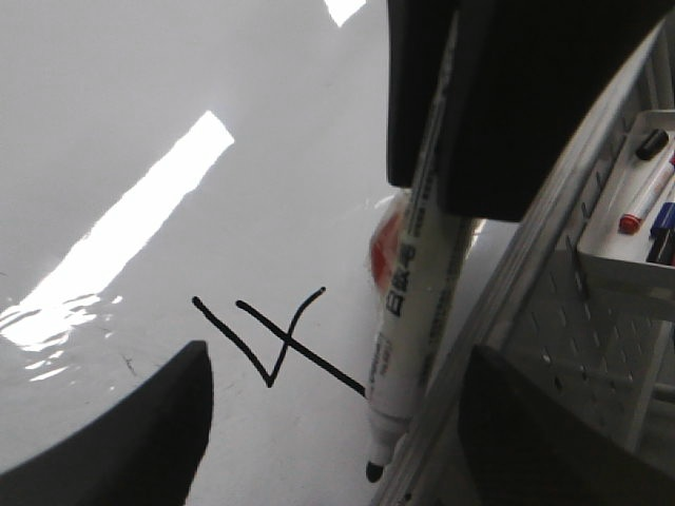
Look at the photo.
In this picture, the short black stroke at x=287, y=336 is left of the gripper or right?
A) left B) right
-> A
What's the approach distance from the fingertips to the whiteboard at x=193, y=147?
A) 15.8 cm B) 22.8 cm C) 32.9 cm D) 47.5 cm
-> A
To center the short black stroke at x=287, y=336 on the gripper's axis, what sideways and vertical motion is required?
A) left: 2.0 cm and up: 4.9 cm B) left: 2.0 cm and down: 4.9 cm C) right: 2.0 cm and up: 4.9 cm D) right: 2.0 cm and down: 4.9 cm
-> B
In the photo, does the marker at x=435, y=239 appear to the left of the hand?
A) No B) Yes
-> A
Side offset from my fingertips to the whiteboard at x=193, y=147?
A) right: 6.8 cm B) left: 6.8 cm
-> B
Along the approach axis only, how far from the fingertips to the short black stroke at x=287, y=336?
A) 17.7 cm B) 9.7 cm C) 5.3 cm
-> B
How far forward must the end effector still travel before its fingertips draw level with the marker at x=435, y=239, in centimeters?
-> 1.2 cm
